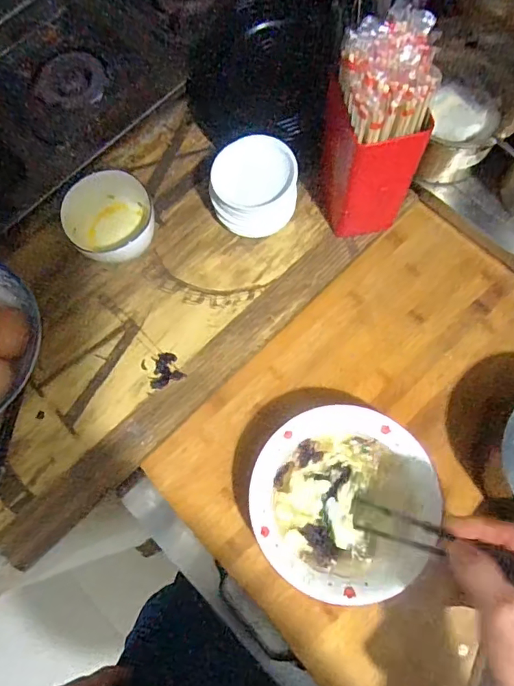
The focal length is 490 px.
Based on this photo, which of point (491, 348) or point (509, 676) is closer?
point (509, 676)

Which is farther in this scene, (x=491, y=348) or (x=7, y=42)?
(x=7, y=42)

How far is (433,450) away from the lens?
0.528 metres

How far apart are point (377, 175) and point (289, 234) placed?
140mm

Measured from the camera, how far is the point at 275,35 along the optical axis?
1.949 ft

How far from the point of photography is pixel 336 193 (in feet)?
1.783

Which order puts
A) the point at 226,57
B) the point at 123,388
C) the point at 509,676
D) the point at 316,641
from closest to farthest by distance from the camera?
1. the point at 509,676
2. the point at 316,641
3. the point at 123,388
4. the point at 226,57

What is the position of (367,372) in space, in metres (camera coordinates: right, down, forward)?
(0.126, 0.034, 0.560)

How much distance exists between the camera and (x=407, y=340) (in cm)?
57.3

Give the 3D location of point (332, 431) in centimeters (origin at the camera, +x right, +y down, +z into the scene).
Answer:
(7.8, 9.1, 50.7)

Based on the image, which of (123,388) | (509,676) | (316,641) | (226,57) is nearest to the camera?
(509,676)

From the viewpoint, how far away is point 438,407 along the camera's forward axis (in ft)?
1.794

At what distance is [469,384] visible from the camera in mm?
555

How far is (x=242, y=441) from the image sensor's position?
1.813 ft

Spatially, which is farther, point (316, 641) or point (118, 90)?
point (118, 90)

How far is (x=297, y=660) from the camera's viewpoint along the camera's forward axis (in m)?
0.495

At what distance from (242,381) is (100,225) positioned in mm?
254

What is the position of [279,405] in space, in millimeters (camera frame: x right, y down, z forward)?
(25, 71, 558)

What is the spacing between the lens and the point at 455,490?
20.31 inches

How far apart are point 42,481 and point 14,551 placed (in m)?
0.073

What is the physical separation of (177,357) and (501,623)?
385 millimetres

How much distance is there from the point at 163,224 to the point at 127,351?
16.5 centimetres

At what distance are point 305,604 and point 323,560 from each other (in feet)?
0.212
